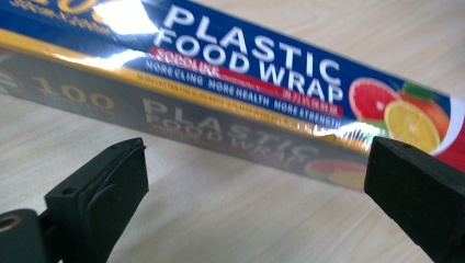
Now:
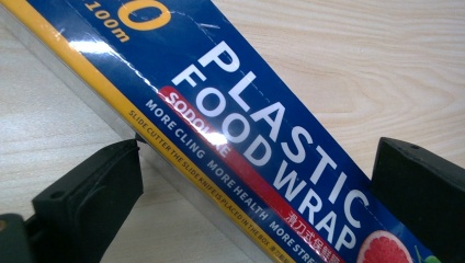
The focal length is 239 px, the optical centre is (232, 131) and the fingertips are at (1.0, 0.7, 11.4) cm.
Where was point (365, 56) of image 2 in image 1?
out of view
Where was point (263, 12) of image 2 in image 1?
out of view
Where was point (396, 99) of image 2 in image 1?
[348, 1]
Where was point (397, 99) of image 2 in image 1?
[349, 1]
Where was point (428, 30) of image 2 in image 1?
out of view
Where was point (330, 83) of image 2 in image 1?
[289, 6]
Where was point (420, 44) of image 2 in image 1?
out of view
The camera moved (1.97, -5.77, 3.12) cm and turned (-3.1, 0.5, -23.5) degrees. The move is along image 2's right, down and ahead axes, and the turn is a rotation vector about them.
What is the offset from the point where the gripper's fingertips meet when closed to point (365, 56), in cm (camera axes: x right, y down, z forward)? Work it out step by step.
Match in image 1: out of view, so can't triangulate
Estimated depth ≈ 19.0 cm
Right of the camera ≈ 10.7 cm
Down from the camera ≈ -6.1 cm
Offset = (right, down, depth) - fingertips = (10.7, -6.1, 19.0) - (1.0, 0.7, 11.4) = (9.7, -6.8, 7.6) cm
Between the fingers? no
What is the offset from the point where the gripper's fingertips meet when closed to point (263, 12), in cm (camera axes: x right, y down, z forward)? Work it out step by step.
Match in image 1: out of view, so can't triangulate
Estimated depth ≈ 16.1 cm
Right of the camera = (x - centre x) · depth / focal length = (263 - 232) · 16.1 / 239 = 2.1 cm
Down from the camera = (y - centre y) · depth / focal length = (12 - 131) · 16.1 / 239 = -8.0 cm
Offset = (right, down, depth) - fingertips = (2.1, -8.0, 16.1) - (1.0, 0.7, 11.4) = (1.1, -8.7, 4.7) cm
Between the fingers? no
